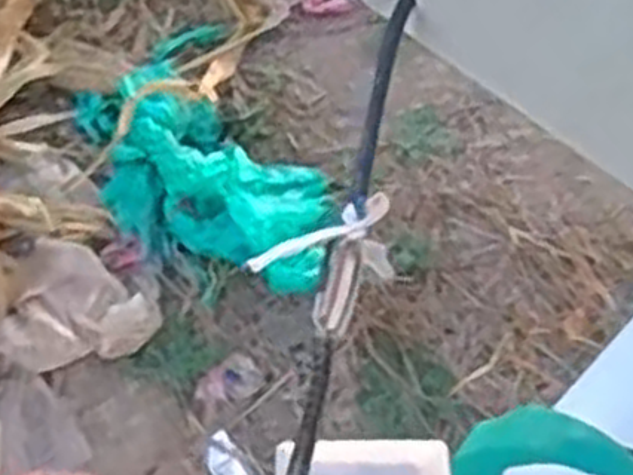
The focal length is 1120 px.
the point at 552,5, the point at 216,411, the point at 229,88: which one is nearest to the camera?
the point at 552,5

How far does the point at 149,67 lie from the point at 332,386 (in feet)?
1.434

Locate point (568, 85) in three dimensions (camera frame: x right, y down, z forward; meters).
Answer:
(0.122, -0.074, 0.540)

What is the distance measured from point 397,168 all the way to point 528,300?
8.49 inches

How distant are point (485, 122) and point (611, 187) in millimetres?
168

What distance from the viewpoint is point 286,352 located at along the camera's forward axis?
122.1 centimetres

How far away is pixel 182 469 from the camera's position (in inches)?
47.23

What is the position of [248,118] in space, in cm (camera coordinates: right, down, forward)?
(-8.1, -14.4, 134.1)

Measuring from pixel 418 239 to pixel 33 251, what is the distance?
1.416 ft

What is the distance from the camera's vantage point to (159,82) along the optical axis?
130.3 centimetres

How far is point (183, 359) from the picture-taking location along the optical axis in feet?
4.036

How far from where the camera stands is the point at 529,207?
1260 millimetres

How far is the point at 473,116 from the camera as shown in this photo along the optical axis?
51.99 inches

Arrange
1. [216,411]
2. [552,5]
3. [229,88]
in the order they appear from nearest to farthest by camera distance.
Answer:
[552,5]
[216,411]
[229,88]

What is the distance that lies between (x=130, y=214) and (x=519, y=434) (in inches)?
26.71

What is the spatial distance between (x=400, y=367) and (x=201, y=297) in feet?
0.762

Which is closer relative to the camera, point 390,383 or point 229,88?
point 390,383

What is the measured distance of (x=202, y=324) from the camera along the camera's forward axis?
123.2cm

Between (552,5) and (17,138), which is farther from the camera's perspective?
(17,138)

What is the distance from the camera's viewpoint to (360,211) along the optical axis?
1.959 feet

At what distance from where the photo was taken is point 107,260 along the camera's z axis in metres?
1.261

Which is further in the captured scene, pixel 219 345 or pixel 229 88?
pixel 229 88

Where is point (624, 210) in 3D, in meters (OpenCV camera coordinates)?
(0.346, -0.031, 1.247)
